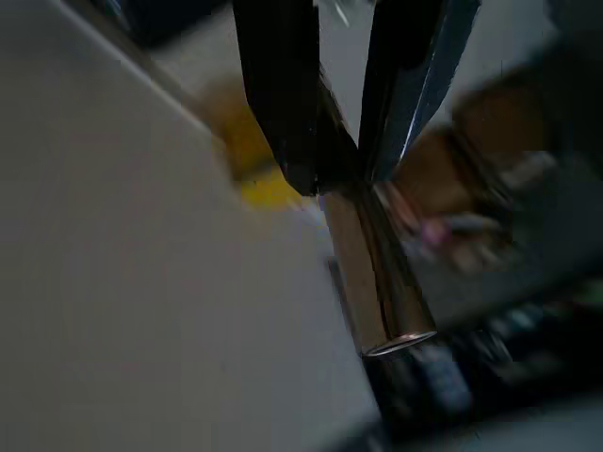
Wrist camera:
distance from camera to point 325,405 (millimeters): 877
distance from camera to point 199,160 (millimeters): 841
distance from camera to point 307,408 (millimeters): 810
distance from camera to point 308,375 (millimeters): 863
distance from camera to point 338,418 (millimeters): 906
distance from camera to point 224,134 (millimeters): 1006
